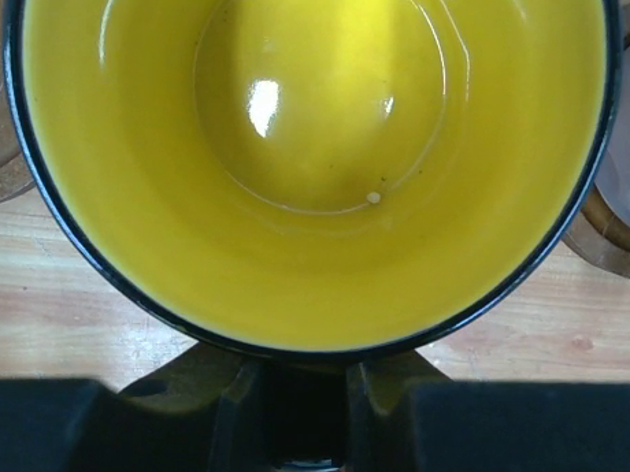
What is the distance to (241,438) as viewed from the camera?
0.07 meters

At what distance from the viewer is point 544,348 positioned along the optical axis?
215 millimetres

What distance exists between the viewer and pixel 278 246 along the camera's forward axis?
0.11 m

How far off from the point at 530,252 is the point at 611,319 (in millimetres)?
156

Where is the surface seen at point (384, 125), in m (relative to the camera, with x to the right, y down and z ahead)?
(0.017, -0.027, 0.129)

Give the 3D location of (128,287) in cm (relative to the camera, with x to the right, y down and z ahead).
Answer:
(-3.0, 0.8, 8.6)

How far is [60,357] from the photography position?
0.685 feet

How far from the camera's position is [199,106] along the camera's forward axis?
12.4 cm

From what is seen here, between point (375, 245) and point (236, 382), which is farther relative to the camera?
point (375, 245)

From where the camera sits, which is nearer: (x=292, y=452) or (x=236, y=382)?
(x=236, y=382)

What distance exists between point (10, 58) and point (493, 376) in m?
0.20

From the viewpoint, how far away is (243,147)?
0.423 ft

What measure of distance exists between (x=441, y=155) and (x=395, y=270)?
33mm

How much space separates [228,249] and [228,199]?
0.061 ft

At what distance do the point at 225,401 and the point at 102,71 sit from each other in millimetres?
63

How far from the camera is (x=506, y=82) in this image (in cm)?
10.2

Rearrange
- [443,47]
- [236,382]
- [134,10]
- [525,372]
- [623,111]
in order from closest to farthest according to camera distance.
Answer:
1. [236,382]
2. [134,10]
3. [443,47]
4. [623,111]
5. [525,372]

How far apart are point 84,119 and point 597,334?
20.8 cm

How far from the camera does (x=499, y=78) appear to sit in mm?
104

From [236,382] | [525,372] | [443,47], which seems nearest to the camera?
[236,382]

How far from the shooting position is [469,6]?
10.6cm

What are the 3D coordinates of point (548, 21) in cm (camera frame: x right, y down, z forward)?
(4.1, -3.8, 9.0)

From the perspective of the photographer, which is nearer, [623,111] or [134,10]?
[134,10]
